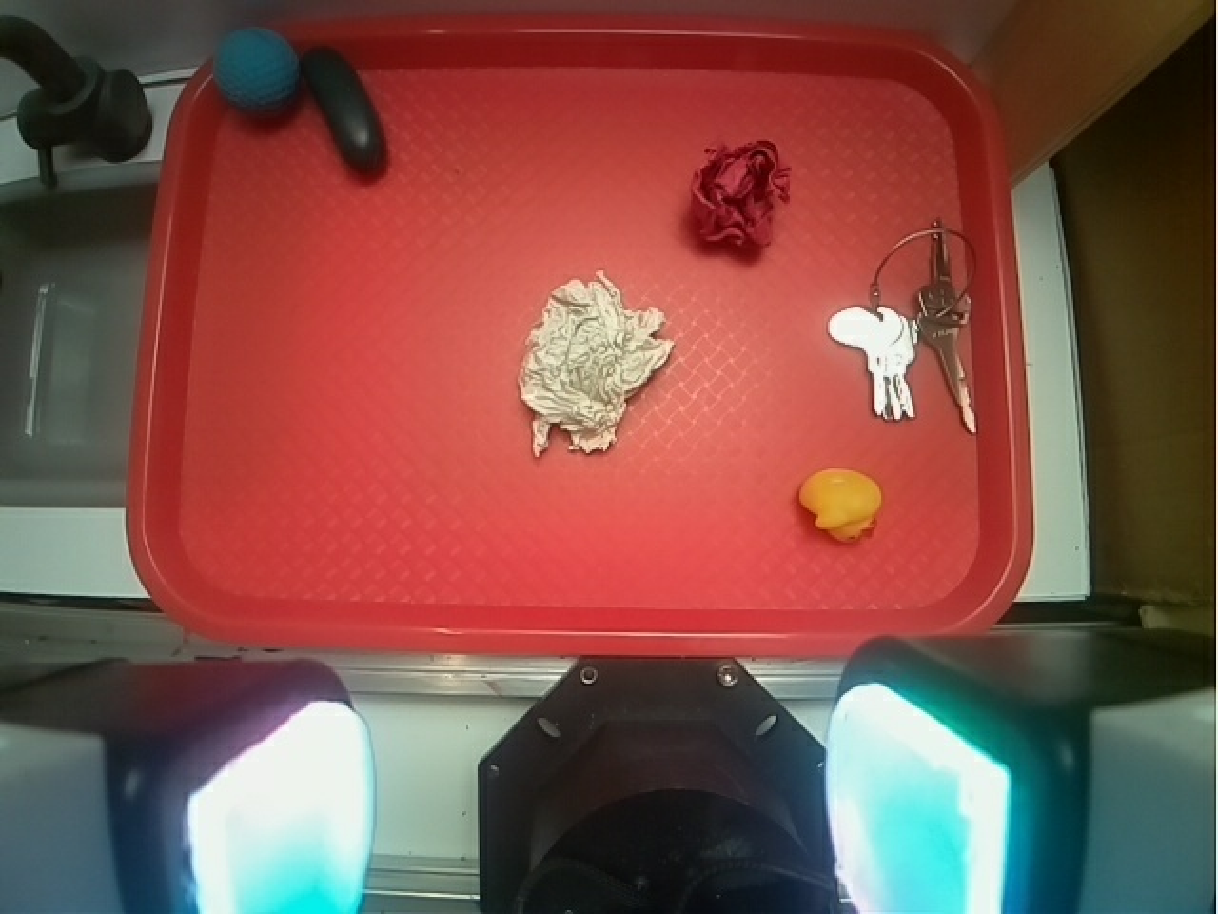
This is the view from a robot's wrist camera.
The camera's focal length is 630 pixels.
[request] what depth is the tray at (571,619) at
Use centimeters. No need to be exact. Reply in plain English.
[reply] From the lens, the tray at (571,619) is about 28 centimeters away.
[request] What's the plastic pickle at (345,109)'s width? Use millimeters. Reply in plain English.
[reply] To grasp the plastic pickle at (345,109), the gripper must open about 24 millimeters.
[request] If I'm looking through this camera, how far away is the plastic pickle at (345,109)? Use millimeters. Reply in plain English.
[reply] The camera sees the plastic pickle at (345,109) at a depth of 293 millimeters.
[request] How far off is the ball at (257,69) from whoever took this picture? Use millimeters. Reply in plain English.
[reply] Relative to the camera, the ball at (257,69) sits at a depth of 286 millimeters.
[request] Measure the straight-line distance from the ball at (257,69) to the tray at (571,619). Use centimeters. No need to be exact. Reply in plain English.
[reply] distance from the ball at (257,69) to the tray at (571,619) is roughly 30 centimeters
